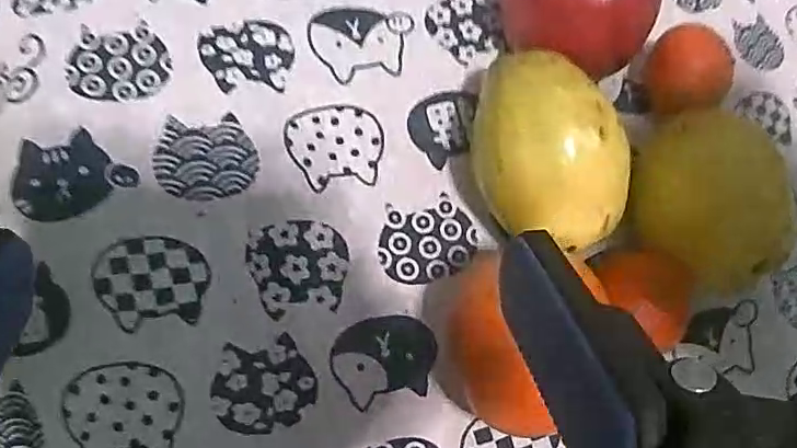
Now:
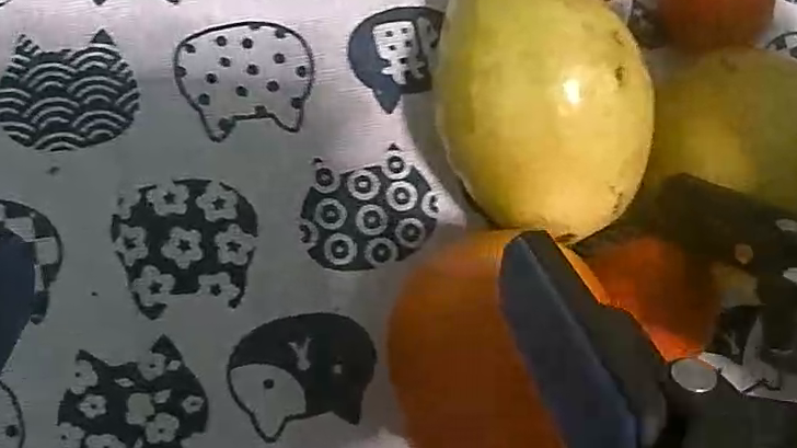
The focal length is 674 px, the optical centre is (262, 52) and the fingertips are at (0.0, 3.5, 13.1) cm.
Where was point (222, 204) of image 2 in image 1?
[323, 237]
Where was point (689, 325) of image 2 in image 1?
[671, 321]
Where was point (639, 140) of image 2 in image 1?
[620, 180]
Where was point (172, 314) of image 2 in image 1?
[290, 317]
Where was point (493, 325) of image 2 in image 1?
[501, 321]
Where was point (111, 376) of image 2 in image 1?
[249, 360]
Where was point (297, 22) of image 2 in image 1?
[370, 105]
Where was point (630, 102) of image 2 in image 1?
[610, 153]
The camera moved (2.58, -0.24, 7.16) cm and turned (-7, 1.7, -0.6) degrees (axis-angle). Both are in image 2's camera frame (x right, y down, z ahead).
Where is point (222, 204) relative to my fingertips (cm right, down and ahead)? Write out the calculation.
Same point in image 1: (323, 237)
Lens distortion: small
Corrected for the turn = (323, 237) rotated by (7, -1.7, 0.6) degrees = (300, 151)
Shift in x = 300 - 222 = 78 px
Pixels from centre = 300 - 262 = 38 px
Depth = (focal length * move right - pixels from centre * move ahead) / shift = (674 * 2.58 - 38 * 7.16) / 78 = (1738.92 - 272.08) / 78 = 1466.84 / 78 = 18.8 cm
Right of the camera = (x - centre x) * depth / focal length = (222 - 262) * 18.8 / 674 = -1.1 cm
Down from the camera = (y - centre y) * depth / focal length = (204 - 52) * 18.8 / 674 = 4.2 cm
Offset = (right, down, depth) - fingertips = (-1.1, 4.2, 18.8) - (0.0, 3.5, 13.1) = (-1.1, 0.7, 5.7) cm
Would closing now pinch that exact spot? no
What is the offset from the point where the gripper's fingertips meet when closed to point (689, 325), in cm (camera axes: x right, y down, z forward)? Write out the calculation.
Same point in image 1: (671, 321)
Lens distortion: large, but it has little effect on this depth
Corrected for the turn = (671, 321) rotated by (7, -1.7, 0.6) degrees = (626, 230)
Shift in y = 230 - 325 = -95 px
Pixels from centre = 230 - 52 = 178 px
Depth = (focal length * move down - pixels from centre * move ahead) / shift = (674 * (-0.24) - 178 * 7.16) / (-95) = (-161.76 - 1274.48) / (-95) = -1436.24 / (-95) = 15.1 cm
Right of the camera ~ 12.1 cm
Down from the camera ~ 7.7 cm
Offset = (right, down, depth) - fingertips = (12.1, 7.7, 15.1) - (0.0, 3.5, 13.1) = (12.1, 4.2, 2.0) cm
Would closing now pinch that exact spot? no
